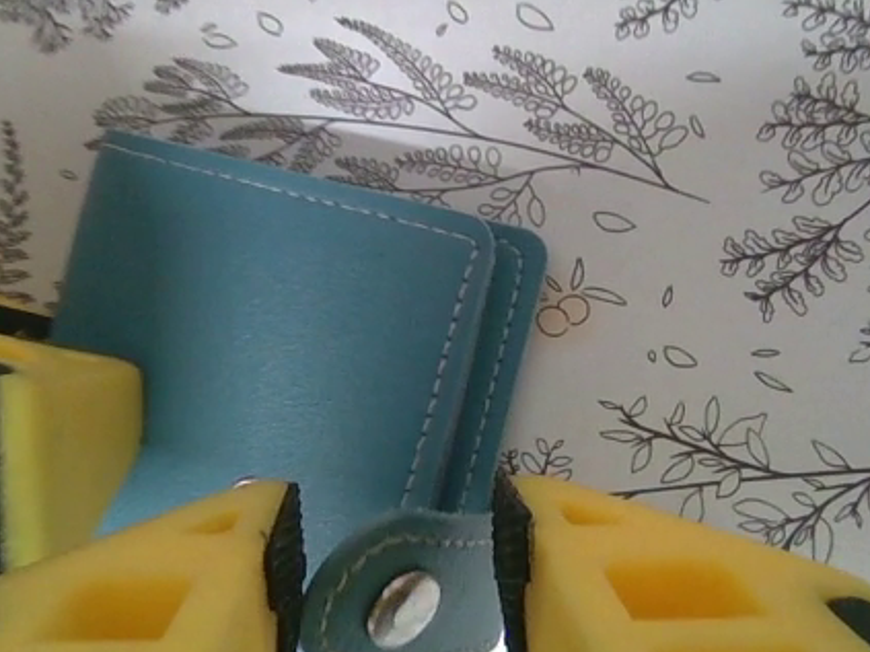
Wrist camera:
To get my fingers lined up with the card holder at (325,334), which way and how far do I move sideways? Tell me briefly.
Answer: Approximately 0.4 inches to the left.
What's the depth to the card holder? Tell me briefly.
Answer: Approximately 4.9 inches.
